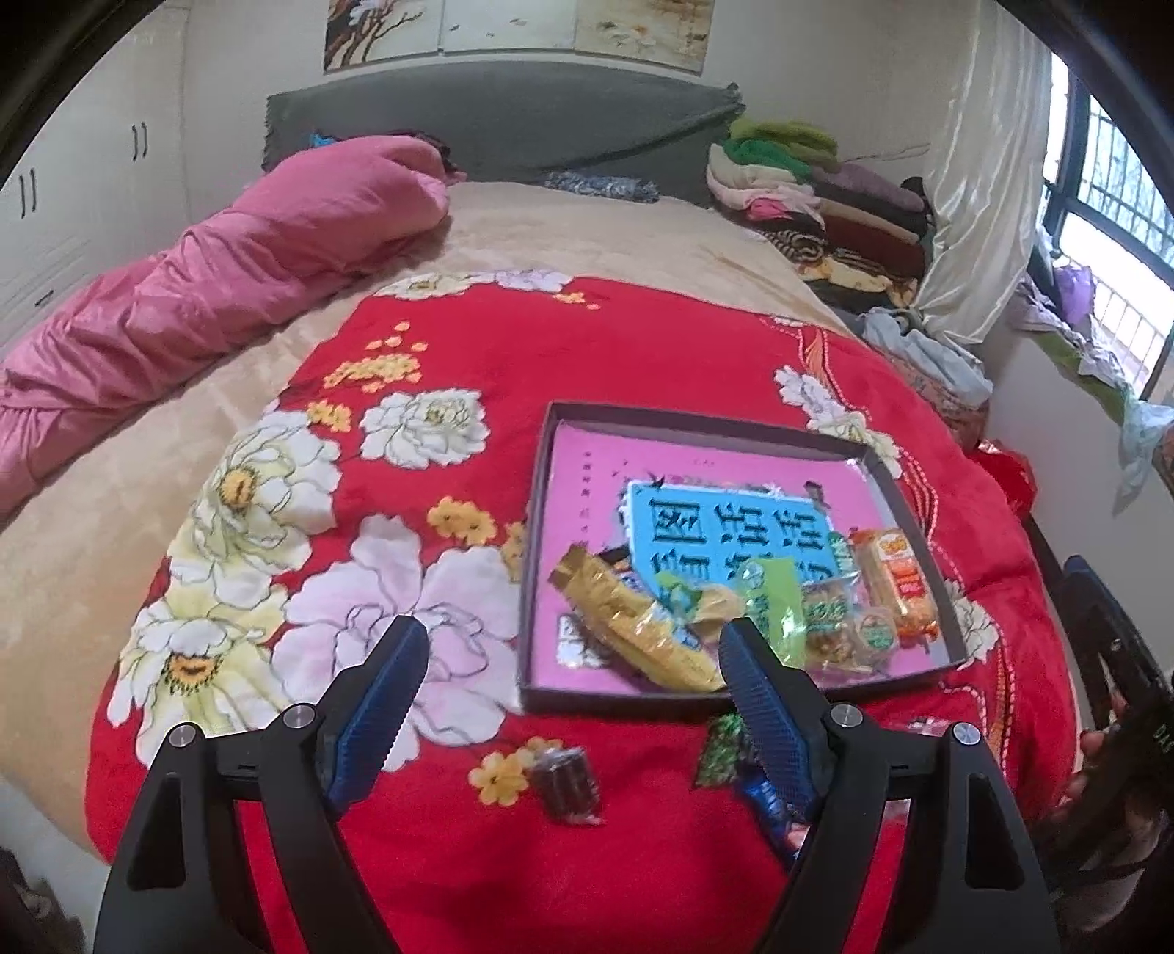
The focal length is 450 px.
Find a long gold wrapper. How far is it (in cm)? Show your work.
Pixel: (634, 631)
Edges: (617, 655), (657, 603)
Size in the image = sqrt((657 - 617)**2 + (655 - 603)**2) = 66 px
Real size ~ 3.2 cm
Depth = focal length * real size / size in the image = 450 * 3.2 / 66 = 21.8 cm
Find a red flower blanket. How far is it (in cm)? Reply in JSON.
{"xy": [661, 344], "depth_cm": 49.6}
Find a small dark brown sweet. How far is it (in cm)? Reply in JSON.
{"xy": [567, 784], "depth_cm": 17.2}
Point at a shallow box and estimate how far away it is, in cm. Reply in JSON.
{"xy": [904, 517], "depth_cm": 30.8}
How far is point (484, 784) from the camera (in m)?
0.178
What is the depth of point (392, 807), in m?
0.162
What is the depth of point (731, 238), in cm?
107.1
